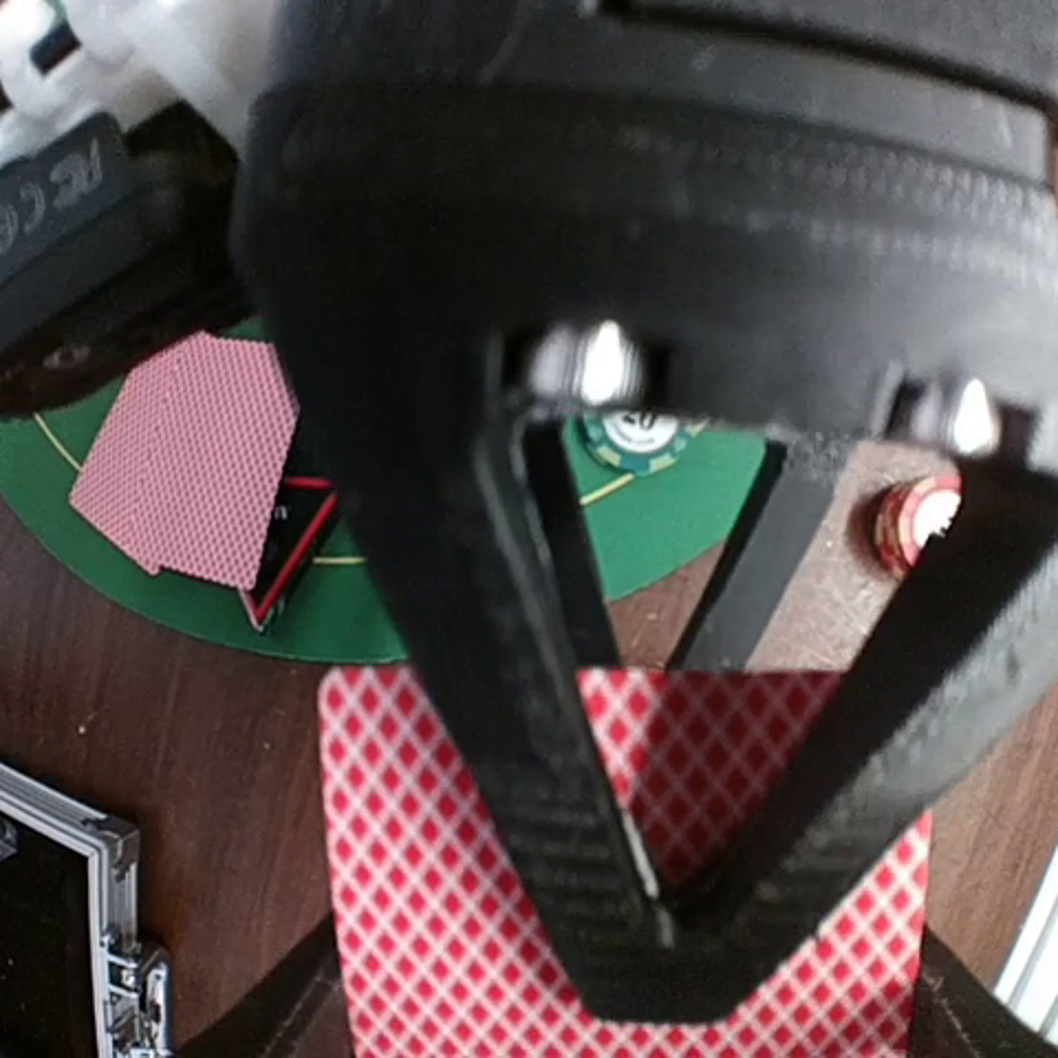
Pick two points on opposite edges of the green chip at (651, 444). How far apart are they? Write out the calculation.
Physical size ~ 3.5 cm
Edge pixels: (587, 444), (688, 444)
Size in the image = 688 - 587 = 101 px
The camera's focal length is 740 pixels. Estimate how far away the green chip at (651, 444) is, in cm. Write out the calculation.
Distance from the camera = focal length * physical size / size in the image = 740 * 3.5 / 101 = 25.6 cm
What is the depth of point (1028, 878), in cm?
26.7
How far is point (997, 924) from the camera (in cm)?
26.6
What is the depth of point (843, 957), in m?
0.066
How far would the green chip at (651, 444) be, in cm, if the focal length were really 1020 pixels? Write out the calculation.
Distance from the camera = focal length * physical size / size in the image = 1020 * 3.5 / 101 = 35.3 cm
